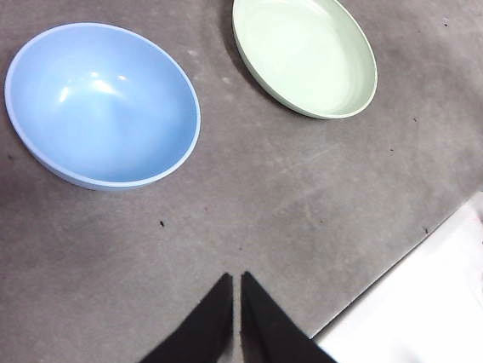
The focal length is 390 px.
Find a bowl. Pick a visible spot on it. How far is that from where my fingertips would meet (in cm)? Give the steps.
Where the fingertips would meet: pixel (240, 284), depth ≈ 12.3 cm
Bowl: pixel (102, 104), depth ≈ 33.1 cm
Ahead = object depth - fingertip depth = 33.1 - 12.3 = 20.8 cm
Right of the fingertips ≈ -11.7 cm
Down from the fingertips ≈ -10.4 cm
Straight-line distance = √(ahead² + right² + down²) = √(20.8² + (-11.7)² + (-10.4)²) = 26.0 cm
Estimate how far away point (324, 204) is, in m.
0.411
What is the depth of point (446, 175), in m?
0.520
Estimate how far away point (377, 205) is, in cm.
44.4
